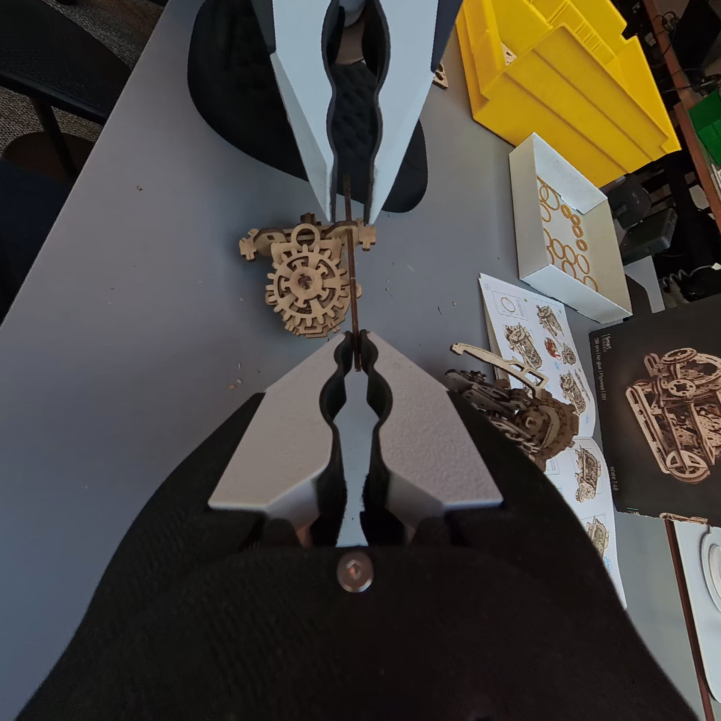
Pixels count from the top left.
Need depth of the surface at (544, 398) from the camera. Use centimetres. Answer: 20 cm.
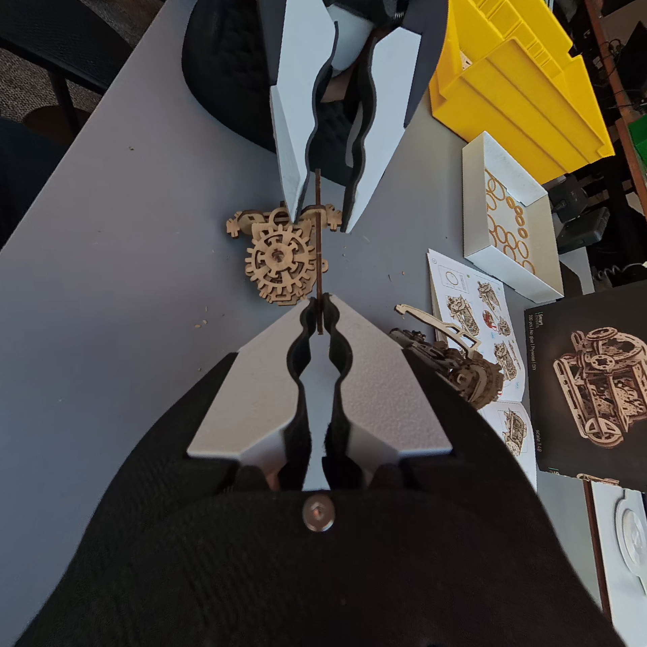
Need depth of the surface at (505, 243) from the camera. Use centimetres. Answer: 39 cm.
